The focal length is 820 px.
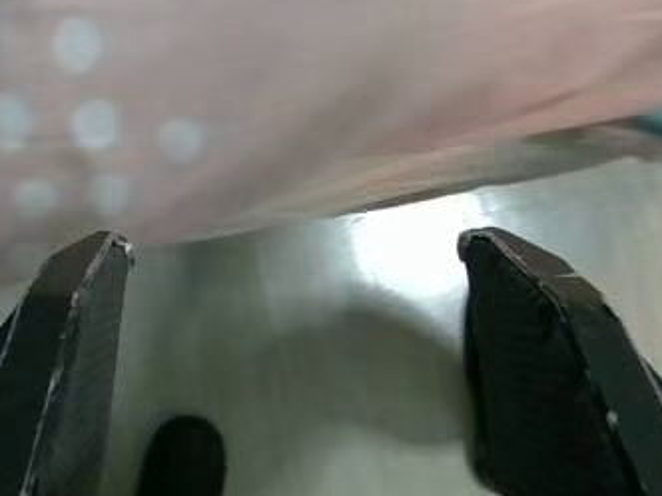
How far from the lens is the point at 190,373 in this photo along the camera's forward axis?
0.696 meters

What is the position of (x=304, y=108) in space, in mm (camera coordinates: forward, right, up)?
(240, -8, 42)

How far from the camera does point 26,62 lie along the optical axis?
21.2 cm

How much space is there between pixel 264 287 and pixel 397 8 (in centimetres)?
50.2

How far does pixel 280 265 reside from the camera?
70.7 centimetres

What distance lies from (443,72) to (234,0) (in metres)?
0.064

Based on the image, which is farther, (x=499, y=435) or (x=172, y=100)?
(x=172, y=100)

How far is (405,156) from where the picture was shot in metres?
0.305

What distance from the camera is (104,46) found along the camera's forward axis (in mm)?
212

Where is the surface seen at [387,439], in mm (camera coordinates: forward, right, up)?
(726, 47, -164)

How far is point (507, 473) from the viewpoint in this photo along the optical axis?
102mm

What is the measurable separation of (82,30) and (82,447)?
15.0 cm

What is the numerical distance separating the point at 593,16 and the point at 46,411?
0.197 meters

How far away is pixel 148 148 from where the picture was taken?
0.792 ft

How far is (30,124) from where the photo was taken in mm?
226

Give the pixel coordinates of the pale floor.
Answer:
[397, 357]

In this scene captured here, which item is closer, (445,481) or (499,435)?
(499,435)

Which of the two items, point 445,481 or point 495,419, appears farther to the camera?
point 445,481
